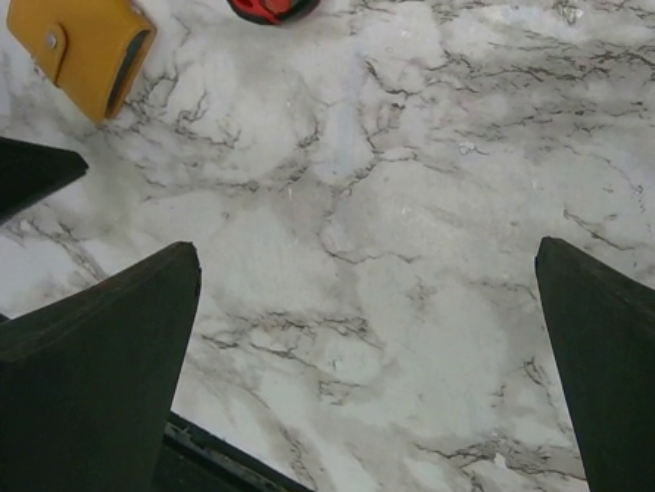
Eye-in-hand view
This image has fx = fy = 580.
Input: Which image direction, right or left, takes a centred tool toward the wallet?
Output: left
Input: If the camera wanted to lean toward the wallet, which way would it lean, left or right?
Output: left
